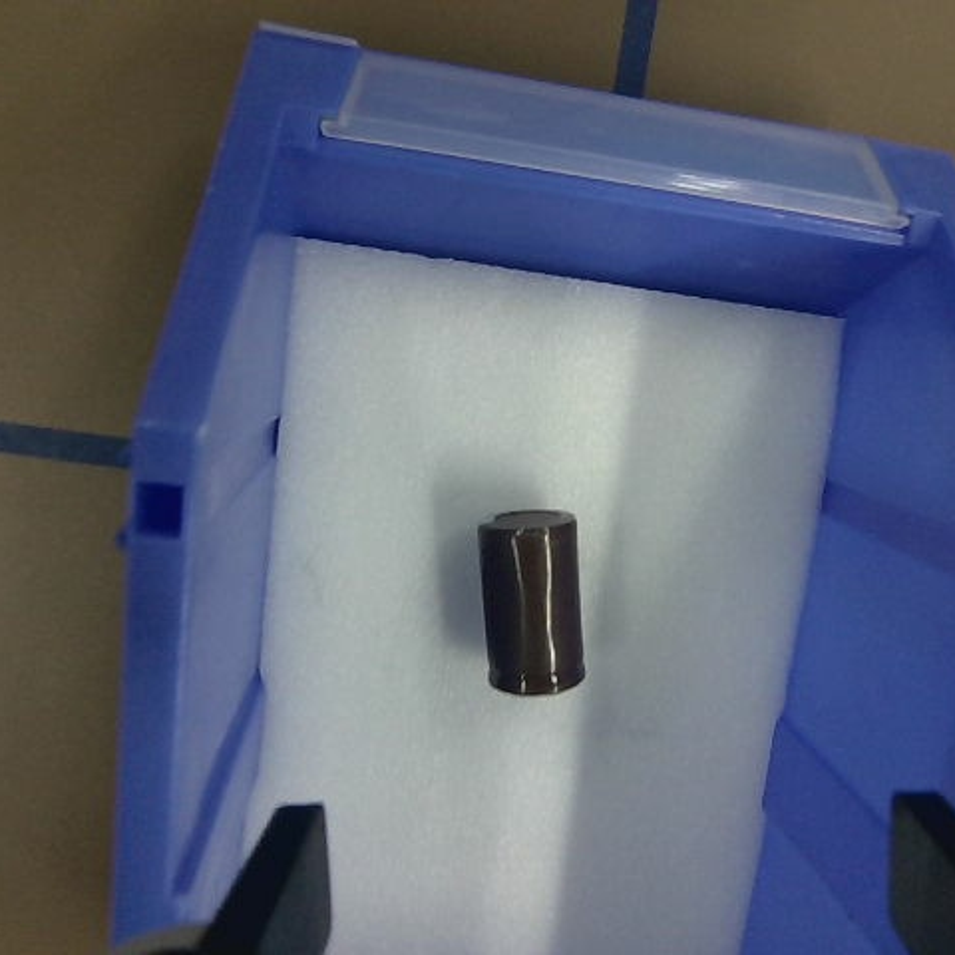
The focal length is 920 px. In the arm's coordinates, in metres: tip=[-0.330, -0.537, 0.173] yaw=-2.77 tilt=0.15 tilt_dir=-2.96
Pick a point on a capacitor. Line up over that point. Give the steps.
Capacitor: at (530, 599)
Spot straight below the gripper: (519, 628)
Gap right in the image ≈ 0.003 m
Gap up in the image ≈ 0.008 m
Image right, in the arm's axes = (cos(yaw), sin(yaw)) = (cos(-2.77), sin(-2.77)) = (-0.932, -0.363)
Image up, in the arm's axes = (-sin(yaw), cos(yaw)) = (0.363, -0.932)
Move = gap right × image right + gap up × image up = 0.003 × (-0.932, -0.363) + 0.008 × (0.363, -0.932) = (0.000, -0.009) m
New position = tip + move = (-0.330, -0.537) + (0.000, -0.009) = (-0.330, -0.546) m
Distance to move = √(0.000² + (-0.009)²) = 0.009 m
Lined up before the move (within 0.02 m)? 0.009 < 0.02, so yes
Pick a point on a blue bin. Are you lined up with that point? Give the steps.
Blue bin: at (926, 498)
Spot straight below the gripper: (519, 628)
Gap right in the image ≈ 0.113 m
Gap up in the image ≈ 0.039 m
Image right, in the arm's axes = (cos(yaw), sin(yaw)) = (cos(-2.77), sin(-2.77)) = (-0.932, -0.363)
Image up, in the arm's axes = (-sin(yaw), cos(yaw)) = (0.363, -0.932)
Move = gap right × image right + gap up × image up = 0.113 × (-0.932, -0.363) + 0.039 × (0.363, -0.932) = (-0.091, -0.077) m
New position = tip + move = (-0.330, -0.537) + (-0.091, -0.077) = (-0.421, -0.614) m
Distance to move = √((-0.091)² + (-0.077)²) = 0.119 m
Lined up (within 0.02 m)? 0.119 ≥ 0.02, so no
